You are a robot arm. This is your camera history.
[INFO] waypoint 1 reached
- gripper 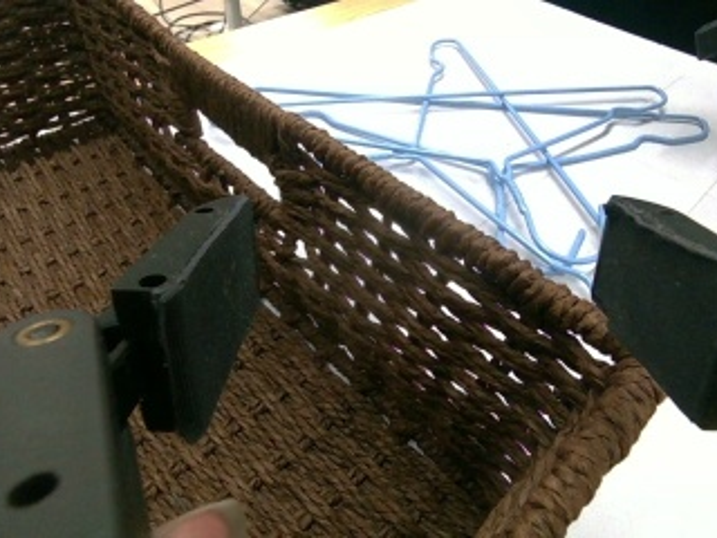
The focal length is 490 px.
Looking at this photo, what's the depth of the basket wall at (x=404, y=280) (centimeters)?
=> 16.3 cm.
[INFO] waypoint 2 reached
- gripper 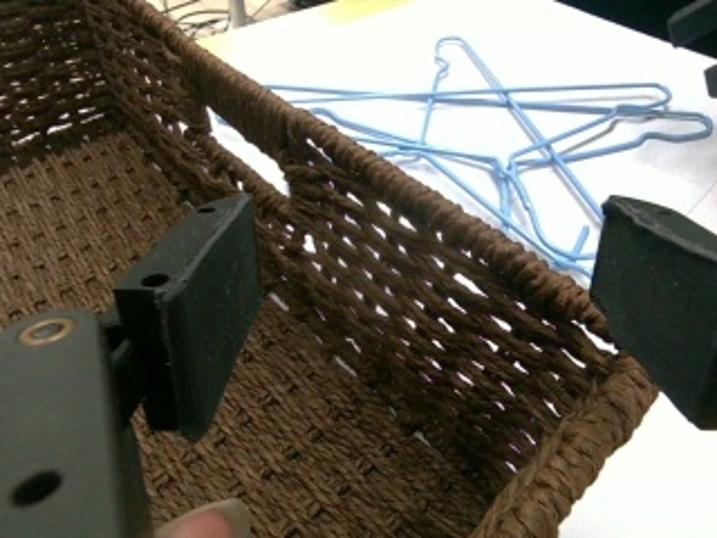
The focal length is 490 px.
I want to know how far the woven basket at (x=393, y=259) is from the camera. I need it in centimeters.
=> 17.2 cm.
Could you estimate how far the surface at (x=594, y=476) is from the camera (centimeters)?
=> 8.9 cm.
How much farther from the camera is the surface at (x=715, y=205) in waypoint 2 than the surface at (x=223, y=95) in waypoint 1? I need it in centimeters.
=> 12.2 cm.
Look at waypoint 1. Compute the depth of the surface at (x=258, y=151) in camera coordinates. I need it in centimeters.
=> 20.2 cm.
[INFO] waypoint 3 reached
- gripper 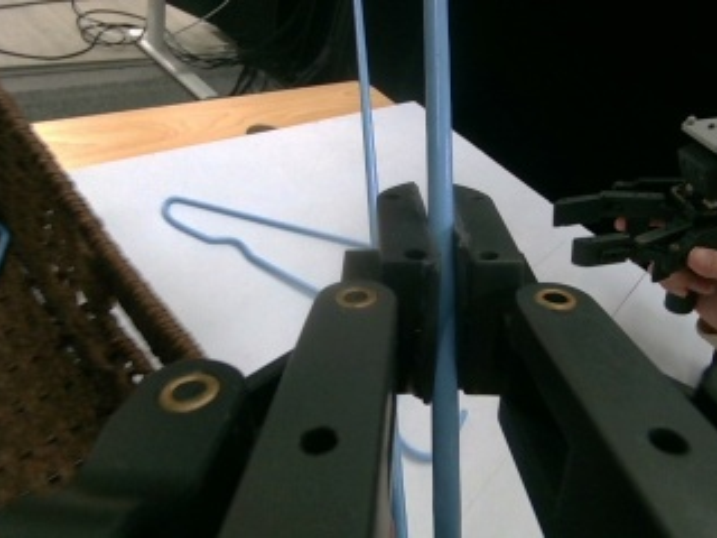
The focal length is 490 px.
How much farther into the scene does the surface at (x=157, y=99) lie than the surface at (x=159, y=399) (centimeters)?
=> 159.9 cm.
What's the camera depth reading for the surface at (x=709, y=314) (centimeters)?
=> 38.5 cm.
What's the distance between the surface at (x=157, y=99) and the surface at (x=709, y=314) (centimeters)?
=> 170.5 cm.
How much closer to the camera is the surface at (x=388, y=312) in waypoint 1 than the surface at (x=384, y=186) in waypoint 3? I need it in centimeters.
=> 35.0 cm.
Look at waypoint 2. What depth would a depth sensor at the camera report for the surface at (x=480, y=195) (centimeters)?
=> 32.9 cm.
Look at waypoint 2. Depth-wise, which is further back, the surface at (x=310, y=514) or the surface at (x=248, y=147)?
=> The surface at (x=248, y=147).
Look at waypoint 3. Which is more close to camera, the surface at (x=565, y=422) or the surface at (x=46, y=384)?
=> The surface at (x=565, y=422).
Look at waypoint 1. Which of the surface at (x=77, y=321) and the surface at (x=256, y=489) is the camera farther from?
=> The surface at (x=256, y=489).
